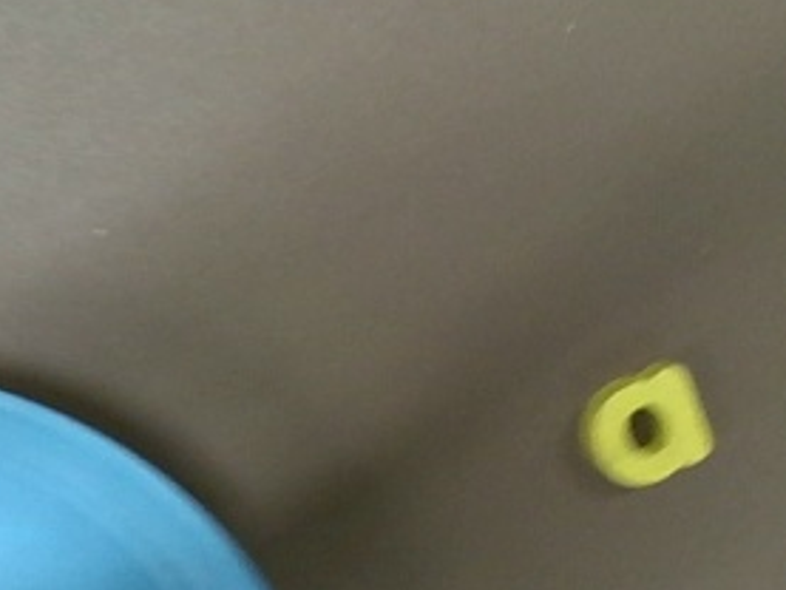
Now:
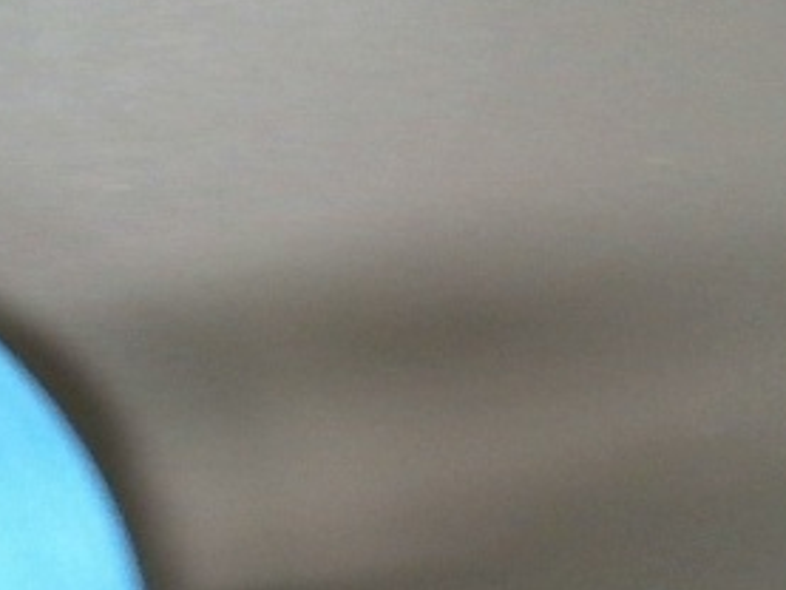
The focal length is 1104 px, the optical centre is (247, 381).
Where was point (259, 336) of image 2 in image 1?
[279, 317]
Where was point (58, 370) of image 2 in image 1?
[109, 418]
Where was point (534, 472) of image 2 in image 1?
[568, 346]
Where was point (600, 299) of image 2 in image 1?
[567, 170]
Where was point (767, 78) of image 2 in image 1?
out of view
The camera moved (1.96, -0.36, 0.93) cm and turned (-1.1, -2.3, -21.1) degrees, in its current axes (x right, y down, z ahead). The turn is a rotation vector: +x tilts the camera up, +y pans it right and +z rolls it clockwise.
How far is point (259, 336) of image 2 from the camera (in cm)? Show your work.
In image 1: (279, 317)
Lens distortion: small
Without the rotation = (279, 317) rotated by (1.1, 2.3, 21.1) degrees = (347, 320)
Parallax in x = 347 - 259 = 88 px
Pixels from centre = 347 - 247 = 100 px
Depth = (focal length * move right - pixels from centre * move ahead) / parallax = (1104 * 1.96 - 100 * 0.93) / 88 = (2163.84 - 93) / 88 = 2070.84 / 88 = 23.5 cm
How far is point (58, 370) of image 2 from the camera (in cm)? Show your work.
In image 1: (109, 418)
Lens distortion: small
Without the rotation = (109, 418) rotated by (1.1, 2.3, 21.1) degrees = (153, 353)
Parallax in x = 153 - 58 = 95 px
Pixels from centre = 153 - 247 = -94 px
Depth = (focal length * move right - pixels from centre * move ahead) / parallax = (1104 * 1.96 - (-94) * 0.93) / 95 = (2163.84 - (-87.42)) / 95 = 2251.26 / 95 = 23.7 cm
